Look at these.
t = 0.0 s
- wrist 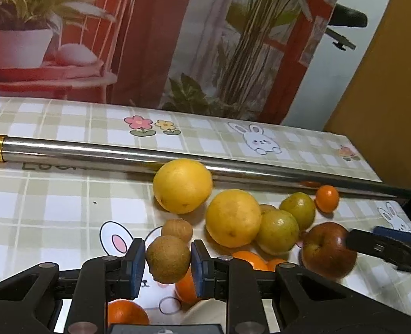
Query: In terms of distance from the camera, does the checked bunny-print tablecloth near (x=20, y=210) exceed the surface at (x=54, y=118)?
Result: No.
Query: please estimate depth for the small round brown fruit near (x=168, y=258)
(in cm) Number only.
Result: 12.7
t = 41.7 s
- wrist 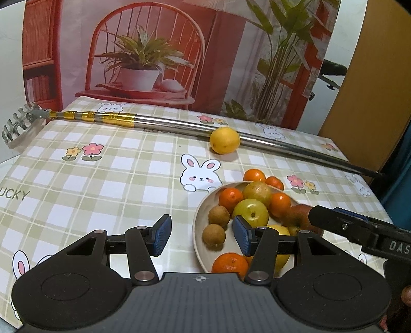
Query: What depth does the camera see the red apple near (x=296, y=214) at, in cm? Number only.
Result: 22.6
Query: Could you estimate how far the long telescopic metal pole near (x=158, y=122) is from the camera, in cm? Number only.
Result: 39.0
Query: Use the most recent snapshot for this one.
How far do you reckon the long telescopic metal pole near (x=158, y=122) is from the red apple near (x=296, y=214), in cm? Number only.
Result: 31.1
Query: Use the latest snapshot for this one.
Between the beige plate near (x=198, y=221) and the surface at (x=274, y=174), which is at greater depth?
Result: surface at (x=274, y=174)
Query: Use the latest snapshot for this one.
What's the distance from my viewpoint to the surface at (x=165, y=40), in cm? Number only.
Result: 52.7
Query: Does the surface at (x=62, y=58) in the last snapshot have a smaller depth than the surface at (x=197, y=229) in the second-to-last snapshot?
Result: No.
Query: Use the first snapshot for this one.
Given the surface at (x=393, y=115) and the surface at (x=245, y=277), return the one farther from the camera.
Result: surface at (x=393, y=115)
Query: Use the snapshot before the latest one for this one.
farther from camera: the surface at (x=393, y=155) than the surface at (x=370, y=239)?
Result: Yes.
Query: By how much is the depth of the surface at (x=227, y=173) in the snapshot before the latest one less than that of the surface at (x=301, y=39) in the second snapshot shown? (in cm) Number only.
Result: 22.8
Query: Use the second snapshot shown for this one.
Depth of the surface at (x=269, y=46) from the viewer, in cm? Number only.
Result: 58.2
